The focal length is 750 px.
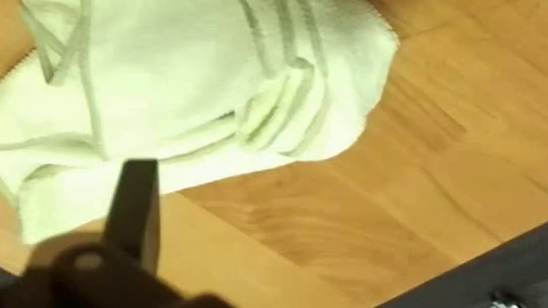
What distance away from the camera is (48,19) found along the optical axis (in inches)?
13.49

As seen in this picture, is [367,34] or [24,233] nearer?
[367,34]

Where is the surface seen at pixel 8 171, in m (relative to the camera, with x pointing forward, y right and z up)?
(0.429, -0.154, -0.010)

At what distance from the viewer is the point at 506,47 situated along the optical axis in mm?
375

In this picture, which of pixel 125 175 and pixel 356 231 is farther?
pixel 356 231

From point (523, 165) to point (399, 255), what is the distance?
0.10m

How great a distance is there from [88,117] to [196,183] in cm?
8.0

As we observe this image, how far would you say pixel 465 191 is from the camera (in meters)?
0.45

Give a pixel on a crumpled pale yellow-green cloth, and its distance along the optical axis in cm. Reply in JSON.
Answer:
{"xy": [186, 38], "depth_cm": 31.4}

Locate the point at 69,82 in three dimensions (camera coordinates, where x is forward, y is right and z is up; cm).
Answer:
(34.8, -9.7, 3.4)

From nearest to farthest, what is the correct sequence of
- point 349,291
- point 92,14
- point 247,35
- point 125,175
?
1. point 125,175
2. point 247,35
3. point 92,14
4. point 349,291

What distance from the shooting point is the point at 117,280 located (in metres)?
0.11

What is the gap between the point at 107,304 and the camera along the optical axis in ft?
0.35

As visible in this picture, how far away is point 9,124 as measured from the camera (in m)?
0.39

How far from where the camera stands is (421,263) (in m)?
0.51

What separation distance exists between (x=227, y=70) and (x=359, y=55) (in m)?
0.06

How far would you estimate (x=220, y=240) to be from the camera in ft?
1.61

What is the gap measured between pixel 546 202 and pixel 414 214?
7.6cm
